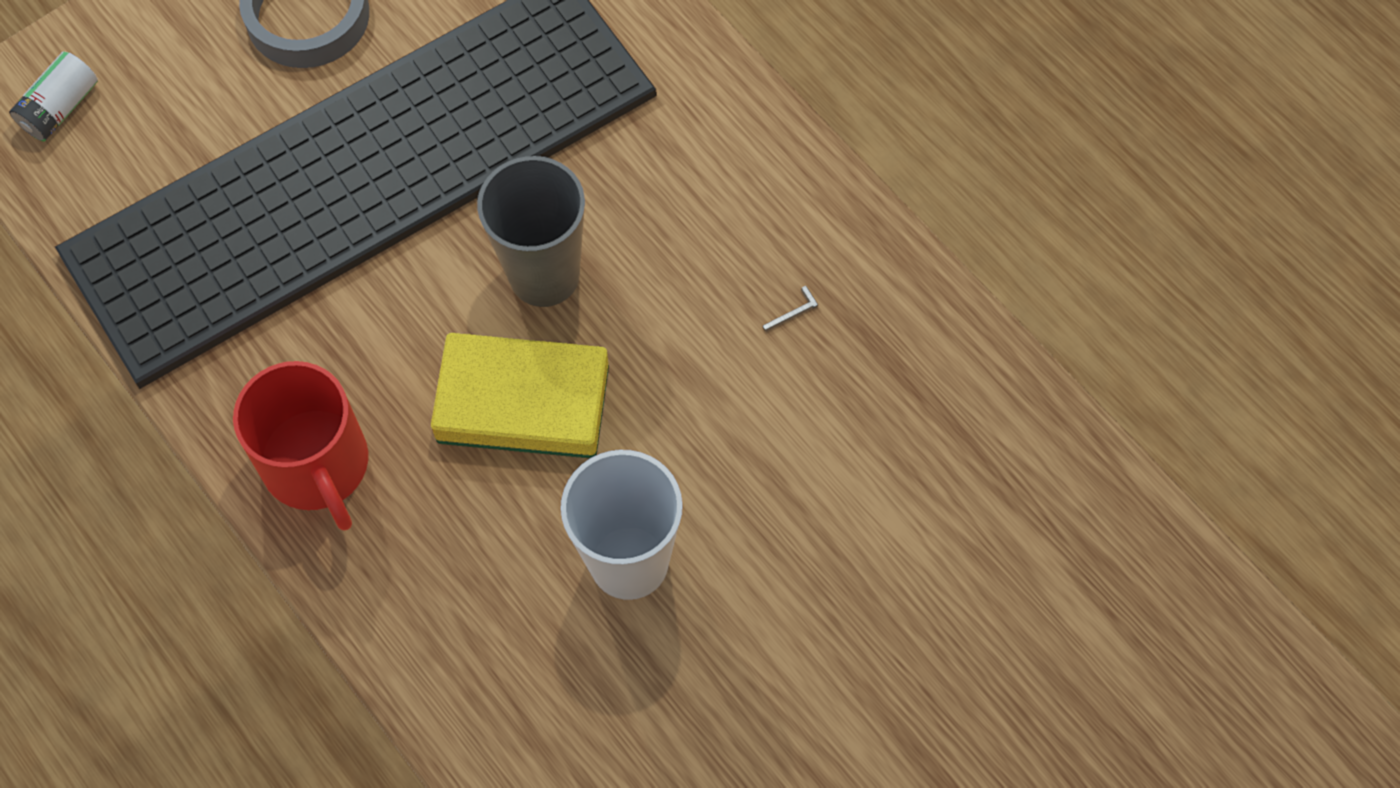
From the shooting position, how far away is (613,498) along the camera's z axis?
1.311m

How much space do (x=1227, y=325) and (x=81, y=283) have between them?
1488mm

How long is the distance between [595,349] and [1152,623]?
42.0 cm

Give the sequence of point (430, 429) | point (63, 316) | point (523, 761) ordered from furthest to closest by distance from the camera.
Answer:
1. point (63, 316)
2. point (430, 429)
3. point (523, 761)

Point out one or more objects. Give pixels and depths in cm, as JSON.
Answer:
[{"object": "battery", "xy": [53, 96], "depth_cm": 146.3}, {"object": "cup", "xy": [532, 218], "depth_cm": 140.7}]

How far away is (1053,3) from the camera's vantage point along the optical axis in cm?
262.5

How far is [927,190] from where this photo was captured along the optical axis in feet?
8.250

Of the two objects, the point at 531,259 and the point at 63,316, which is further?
the point at 63,316

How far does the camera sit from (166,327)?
1.402 meters

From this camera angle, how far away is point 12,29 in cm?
262.8

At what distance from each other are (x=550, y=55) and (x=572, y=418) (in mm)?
302

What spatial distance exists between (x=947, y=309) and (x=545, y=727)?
41.1 cm

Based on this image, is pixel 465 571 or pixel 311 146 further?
pixel 311 146

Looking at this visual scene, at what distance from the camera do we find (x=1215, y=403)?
7.852 feet

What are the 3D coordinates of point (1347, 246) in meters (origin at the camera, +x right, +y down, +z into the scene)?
(0.807, -0.184, 2.476)

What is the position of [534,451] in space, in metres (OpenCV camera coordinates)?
(-0.115, 0.040, 1.374)

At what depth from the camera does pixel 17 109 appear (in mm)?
1457

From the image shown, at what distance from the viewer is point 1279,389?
94.47 inches
